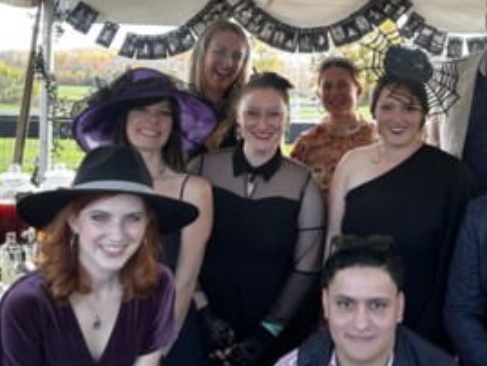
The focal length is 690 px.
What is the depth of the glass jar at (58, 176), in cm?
356.6
